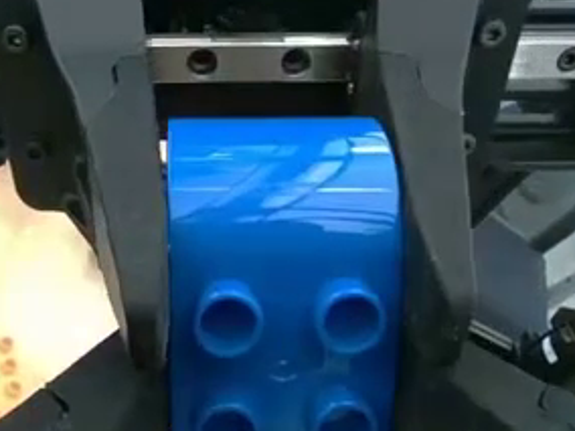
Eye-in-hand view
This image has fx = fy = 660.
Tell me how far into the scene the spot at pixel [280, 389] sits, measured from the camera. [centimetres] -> The depth is 9.2 centimetres.
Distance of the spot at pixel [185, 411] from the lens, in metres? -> Close to 0.091 metres.
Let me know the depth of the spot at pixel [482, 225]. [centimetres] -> That's 178.9 centimetres.
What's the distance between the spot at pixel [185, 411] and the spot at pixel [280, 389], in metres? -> Roughly 0.014 metres in a straight line.
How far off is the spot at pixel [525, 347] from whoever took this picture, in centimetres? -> Somewhere near 77.0 centimetres.
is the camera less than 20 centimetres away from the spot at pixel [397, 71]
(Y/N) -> Y.
